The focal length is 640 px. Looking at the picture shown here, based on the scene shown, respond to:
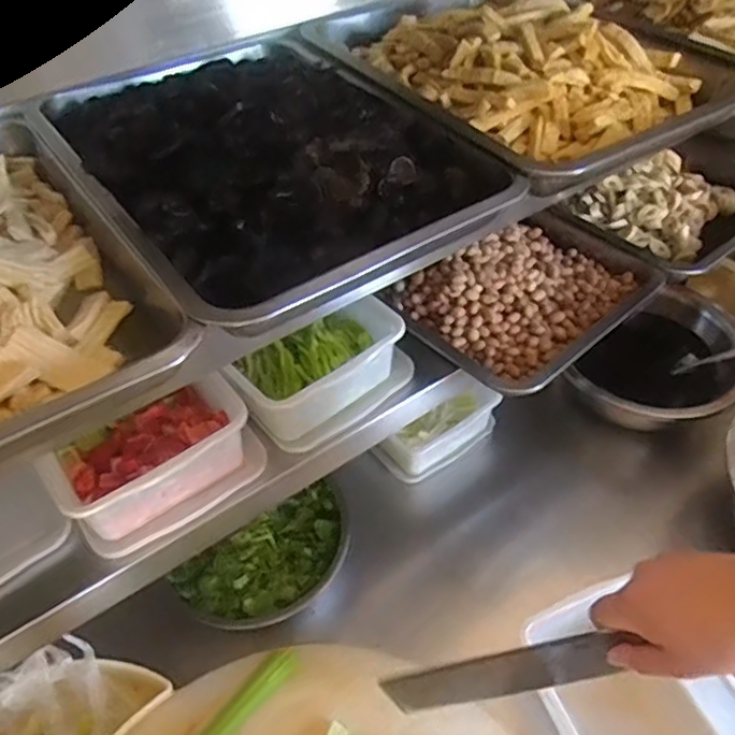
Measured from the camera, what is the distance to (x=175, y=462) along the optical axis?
22.00 inches

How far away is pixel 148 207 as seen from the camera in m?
0.447

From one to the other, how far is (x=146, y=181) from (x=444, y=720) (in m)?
0.540

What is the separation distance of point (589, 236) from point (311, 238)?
0.487 metres

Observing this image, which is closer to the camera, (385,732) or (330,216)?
(330,216)

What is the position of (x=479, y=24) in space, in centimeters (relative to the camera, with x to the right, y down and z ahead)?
(10.8, -33.1, 61.2)

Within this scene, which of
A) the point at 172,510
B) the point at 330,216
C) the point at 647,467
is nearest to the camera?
the point at 330,216

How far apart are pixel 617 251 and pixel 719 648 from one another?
487 mm

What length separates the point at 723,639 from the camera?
0.435 meters

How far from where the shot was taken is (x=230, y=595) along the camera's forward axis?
69.3cm

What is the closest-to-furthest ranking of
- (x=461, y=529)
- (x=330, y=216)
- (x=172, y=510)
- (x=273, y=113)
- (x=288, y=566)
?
(x=330, y=216) < (x=273, y=113) < (x=172, y=510) < (x=288, y=566) < (x=461, y=529)

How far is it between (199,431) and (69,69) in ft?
2.116

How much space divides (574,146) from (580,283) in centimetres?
24.6

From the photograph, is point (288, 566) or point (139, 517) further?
point (288, 566)

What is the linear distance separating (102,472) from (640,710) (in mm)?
609

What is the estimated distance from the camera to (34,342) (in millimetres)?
398

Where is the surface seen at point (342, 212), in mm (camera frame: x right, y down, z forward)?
(-18, -112, 459)

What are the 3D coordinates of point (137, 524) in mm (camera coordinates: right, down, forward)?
(-205, 140, 565)

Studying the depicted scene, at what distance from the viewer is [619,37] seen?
637 millimetres

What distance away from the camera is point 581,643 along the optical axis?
1.646 ft

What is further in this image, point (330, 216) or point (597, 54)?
point (597, 54)

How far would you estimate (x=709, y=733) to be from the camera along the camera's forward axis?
2.146 feet

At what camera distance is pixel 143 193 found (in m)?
0.464
